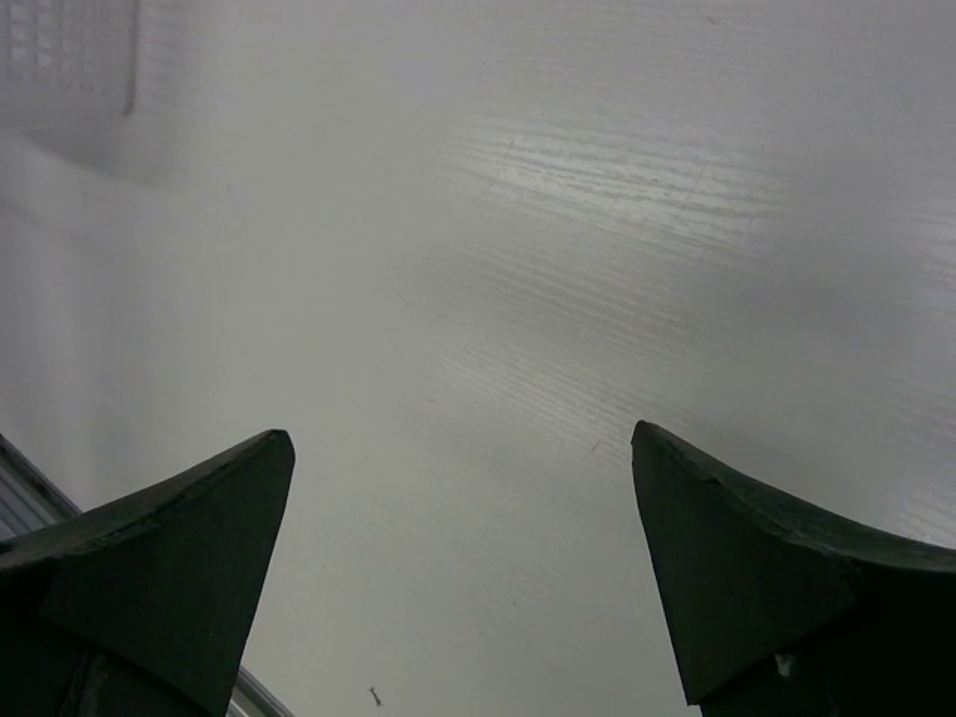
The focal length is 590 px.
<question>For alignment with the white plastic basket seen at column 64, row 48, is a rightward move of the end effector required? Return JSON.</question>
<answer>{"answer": false}</answer>
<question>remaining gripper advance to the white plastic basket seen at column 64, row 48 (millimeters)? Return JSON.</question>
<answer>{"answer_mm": 285}</answer>
